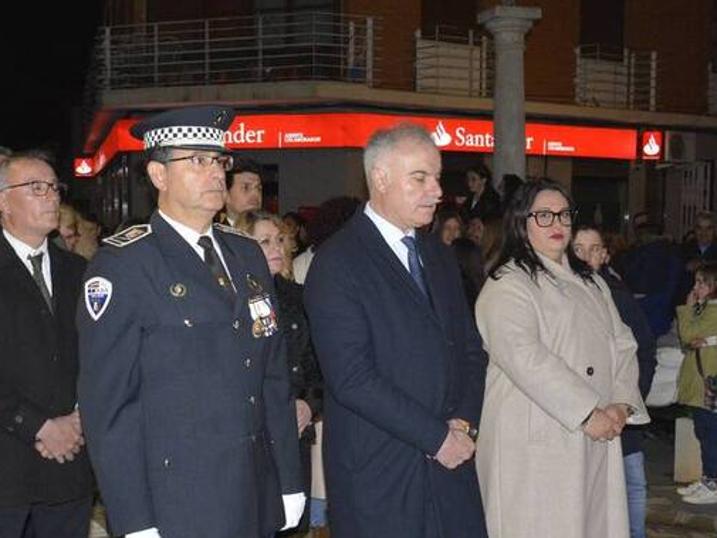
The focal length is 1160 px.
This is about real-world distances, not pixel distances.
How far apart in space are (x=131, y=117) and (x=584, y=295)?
17913mm

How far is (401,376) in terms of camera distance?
4.21m

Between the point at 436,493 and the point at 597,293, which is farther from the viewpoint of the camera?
the point at 597,293

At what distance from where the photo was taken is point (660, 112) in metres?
24.1

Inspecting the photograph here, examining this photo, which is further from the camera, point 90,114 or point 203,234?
point 90,114

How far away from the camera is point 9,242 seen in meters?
4.70

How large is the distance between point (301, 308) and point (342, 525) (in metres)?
1.50

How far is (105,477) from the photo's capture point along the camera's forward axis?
362cm

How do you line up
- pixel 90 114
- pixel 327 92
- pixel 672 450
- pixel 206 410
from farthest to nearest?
pixel 90 114, pixel 327 92, pixel 672 450, pixel 206 410

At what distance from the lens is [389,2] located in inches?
818

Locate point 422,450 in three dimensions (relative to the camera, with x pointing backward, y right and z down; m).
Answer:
(-4.11, 0.23, 0.65)

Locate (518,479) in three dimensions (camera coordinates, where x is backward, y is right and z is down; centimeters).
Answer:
(-472, 66, 86)

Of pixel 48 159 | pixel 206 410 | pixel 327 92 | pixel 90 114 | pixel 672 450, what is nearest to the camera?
pixel 206 410

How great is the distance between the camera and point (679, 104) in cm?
2475

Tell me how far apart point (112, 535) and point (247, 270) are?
1010mm

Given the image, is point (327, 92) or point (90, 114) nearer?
point (327, 92)

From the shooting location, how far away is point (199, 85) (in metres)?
20.3

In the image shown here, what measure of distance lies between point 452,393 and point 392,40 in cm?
1713

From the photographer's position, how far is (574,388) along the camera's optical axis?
4.62 meters

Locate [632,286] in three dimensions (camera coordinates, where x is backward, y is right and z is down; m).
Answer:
(-11.02, 2.58, 0.17)

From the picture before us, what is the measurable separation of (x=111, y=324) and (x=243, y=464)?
0.63 m

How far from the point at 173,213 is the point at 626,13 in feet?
70.7

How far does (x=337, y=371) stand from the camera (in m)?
4.14
